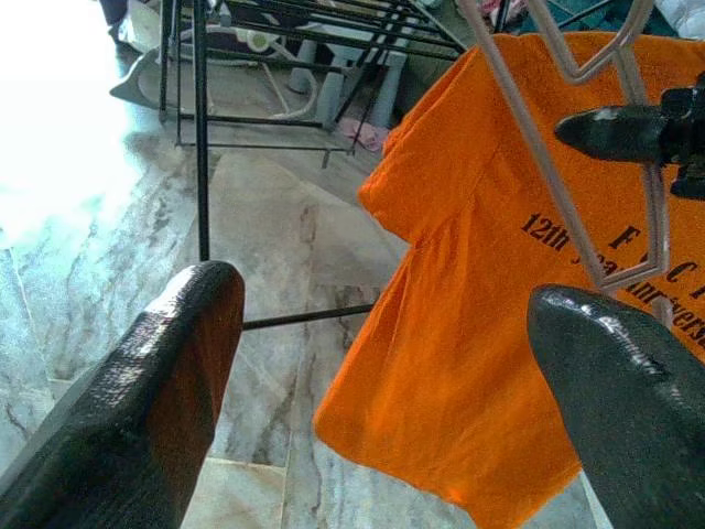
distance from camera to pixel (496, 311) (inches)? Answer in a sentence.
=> The depth at pixel (496, 311) is 18.3 in.
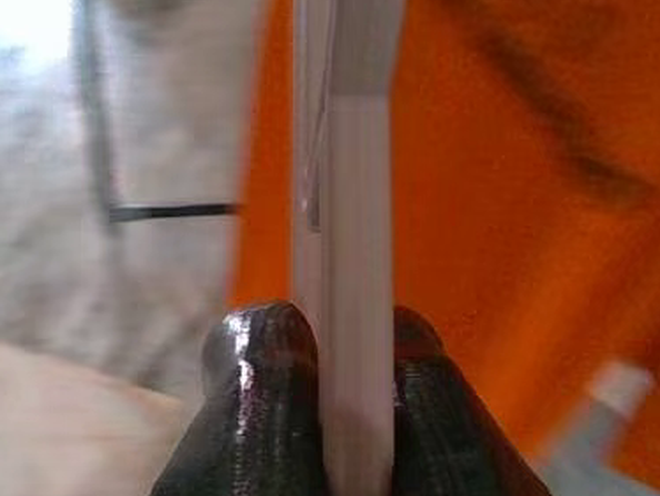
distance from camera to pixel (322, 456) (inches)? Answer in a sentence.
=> The depth at pixel (322, 456) is 2.6 in.
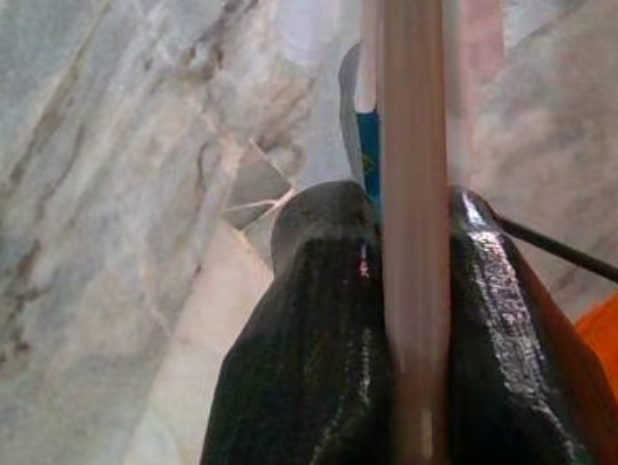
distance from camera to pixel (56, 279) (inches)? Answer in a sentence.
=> The depth at pixel (56, 279) is 35.3 in.
